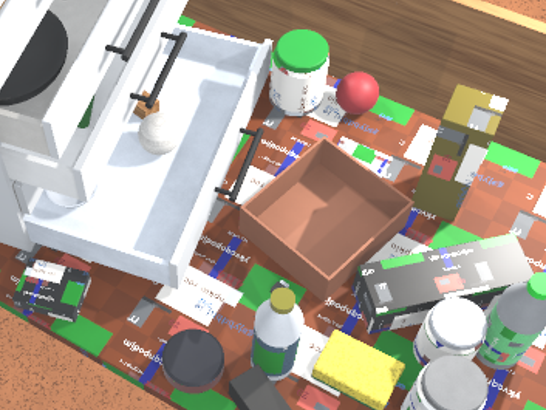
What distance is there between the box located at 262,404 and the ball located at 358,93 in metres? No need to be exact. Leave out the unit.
0.5
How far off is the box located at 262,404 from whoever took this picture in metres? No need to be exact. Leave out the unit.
1.1
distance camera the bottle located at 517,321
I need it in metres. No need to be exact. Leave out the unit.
1.1
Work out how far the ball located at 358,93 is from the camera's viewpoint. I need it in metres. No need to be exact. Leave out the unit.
1.4
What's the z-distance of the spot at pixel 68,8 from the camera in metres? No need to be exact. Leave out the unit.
1.2
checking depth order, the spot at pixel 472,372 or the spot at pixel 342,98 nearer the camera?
spot at pixel 472,372
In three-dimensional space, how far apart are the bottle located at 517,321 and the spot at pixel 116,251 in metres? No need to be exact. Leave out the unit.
0.5
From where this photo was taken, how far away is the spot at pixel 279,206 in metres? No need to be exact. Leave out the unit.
1.4
